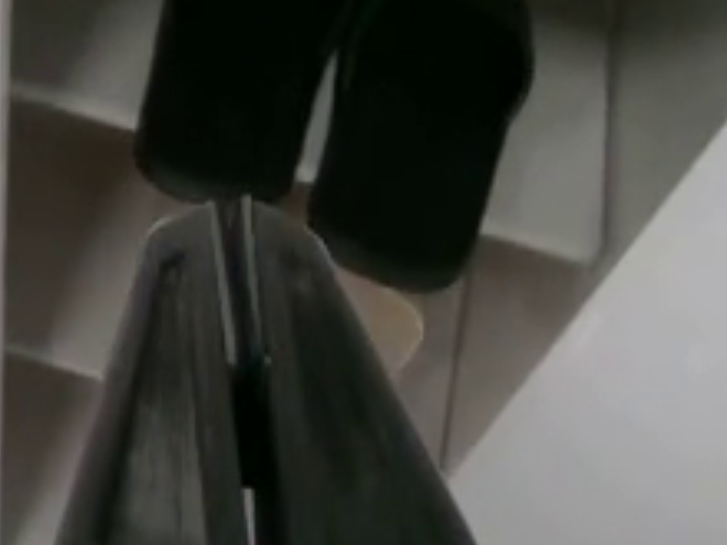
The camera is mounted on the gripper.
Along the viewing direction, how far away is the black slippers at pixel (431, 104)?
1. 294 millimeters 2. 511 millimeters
2
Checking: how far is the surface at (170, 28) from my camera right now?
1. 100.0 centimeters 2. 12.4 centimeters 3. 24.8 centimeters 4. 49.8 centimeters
4
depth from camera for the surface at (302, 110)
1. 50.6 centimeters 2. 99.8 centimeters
1
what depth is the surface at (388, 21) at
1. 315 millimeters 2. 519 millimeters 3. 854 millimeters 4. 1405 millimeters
2
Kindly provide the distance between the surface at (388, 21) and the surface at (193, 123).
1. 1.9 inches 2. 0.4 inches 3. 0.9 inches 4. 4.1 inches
4
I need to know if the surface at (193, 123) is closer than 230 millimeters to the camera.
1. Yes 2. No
2
